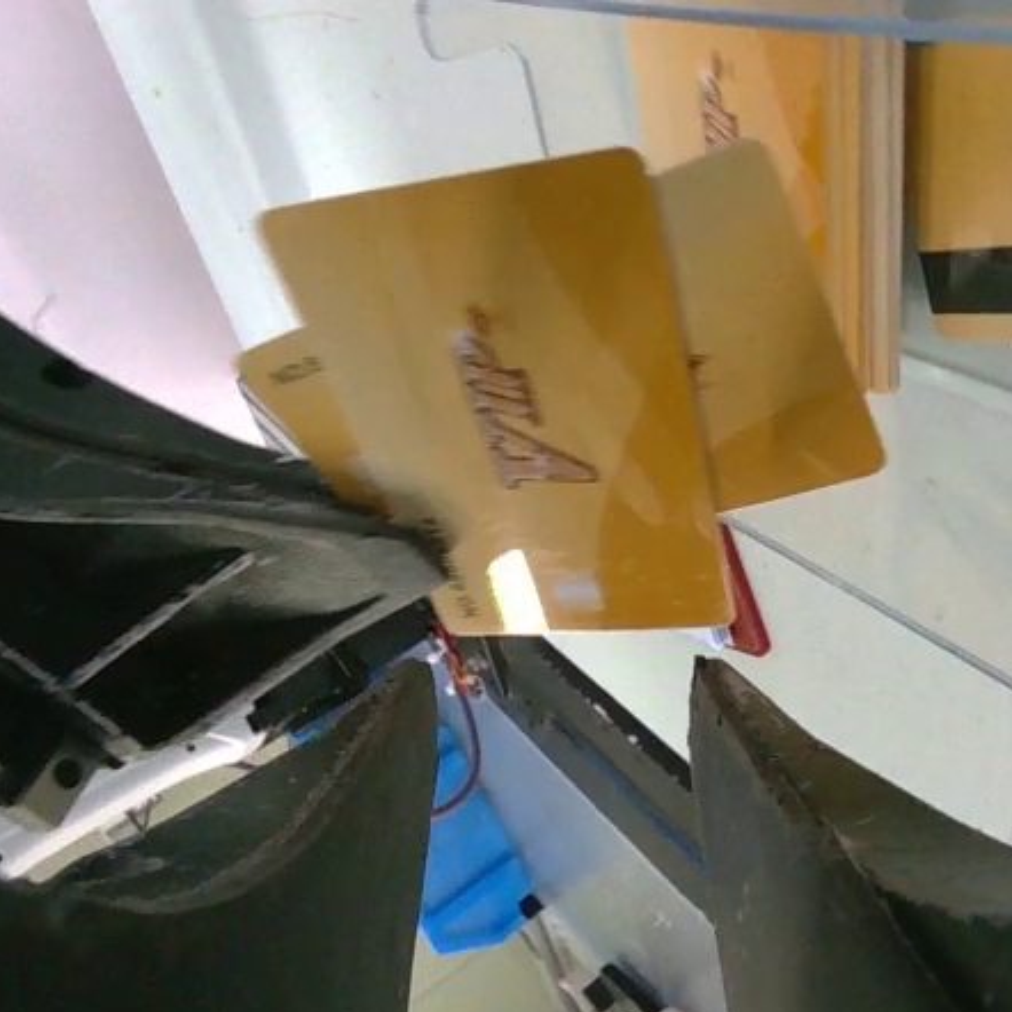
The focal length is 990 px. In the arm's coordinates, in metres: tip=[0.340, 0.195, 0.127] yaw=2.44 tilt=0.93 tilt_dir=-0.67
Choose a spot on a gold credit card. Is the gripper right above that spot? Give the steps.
Gold credit card: at (481, 285)
Going straight down, the gripper lands at: (697, 582)
Error right in the image: about -0.031 m
Error up in the image: about 0.047 m
Image right, in the arm's axes = (cos(yaw), sin(yaw)) = (cos(2.44), sin(2.44)) = (-0.764, 0.645)
Image up, in the arm's axes = (-sin(yaw), cos(yaw)) = (-0.645, -0.764)
Move = error right * image right + error up * image up = -0.031 * (-0.764, 0.645) + 0.047 * (-0.645, -0.764) = (-0.007, -0.056) m
Goal = tip + move = (0.340, 0.195) + (-0.007, -0.056) = (0.333, 0.139) m
Length of the move = sqrt((-0.007)^2 + (-0.056)^2) = 0.056 m
Lined up (within 0.02 m)? 0.056 >= 0.02, so no
